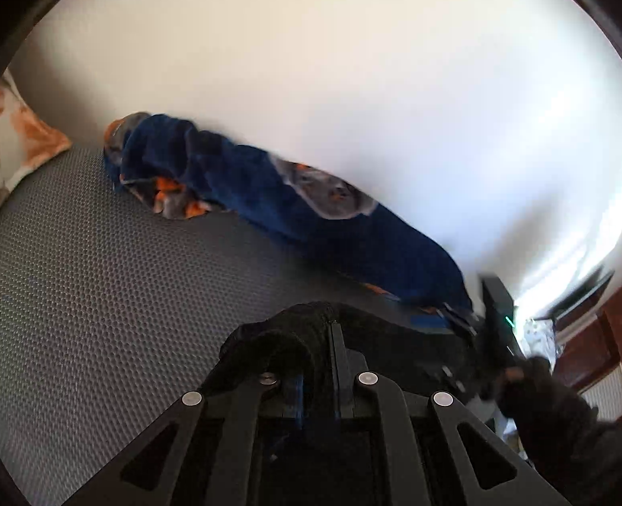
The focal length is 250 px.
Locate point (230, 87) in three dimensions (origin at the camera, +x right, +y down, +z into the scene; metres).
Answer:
(-0.098, -0.203, 0.239)

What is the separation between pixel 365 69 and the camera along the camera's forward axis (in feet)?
0.748

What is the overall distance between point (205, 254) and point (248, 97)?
19.7 cm

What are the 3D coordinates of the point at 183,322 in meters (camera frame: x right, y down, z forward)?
(-0.117, 0.062, 0.198)

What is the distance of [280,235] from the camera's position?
28.9 cm

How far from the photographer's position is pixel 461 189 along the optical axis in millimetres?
354

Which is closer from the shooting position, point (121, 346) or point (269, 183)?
point (121, 346)

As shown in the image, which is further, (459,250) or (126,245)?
(459,250)

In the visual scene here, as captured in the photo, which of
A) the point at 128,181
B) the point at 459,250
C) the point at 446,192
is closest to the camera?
the point at 128,181

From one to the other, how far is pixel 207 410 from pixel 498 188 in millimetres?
505

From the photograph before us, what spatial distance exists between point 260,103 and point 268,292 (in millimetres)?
232

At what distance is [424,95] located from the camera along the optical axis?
0.247 m

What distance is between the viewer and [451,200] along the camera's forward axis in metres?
0.374

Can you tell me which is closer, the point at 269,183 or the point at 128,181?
the point at 128,181

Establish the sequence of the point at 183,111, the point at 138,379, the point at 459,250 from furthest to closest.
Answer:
the point at 459,250 > the point at 183,111 > the point at 138,379

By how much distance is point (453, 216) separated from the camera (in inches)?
15.71

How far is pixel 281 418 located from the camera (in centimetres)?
6.3

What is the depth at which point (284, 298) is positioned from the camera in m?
0.291

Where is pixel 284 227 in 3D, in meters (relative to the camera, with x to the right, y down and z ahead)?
(-0.029, -0.028, 0.274)

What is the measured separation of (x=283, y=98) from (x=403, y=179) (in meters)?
0.209

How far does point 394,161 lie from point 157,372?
1.226 ft

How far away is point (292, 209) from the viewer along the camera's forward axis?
0.877 ft

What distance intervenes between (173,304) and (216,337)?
0.168 feet
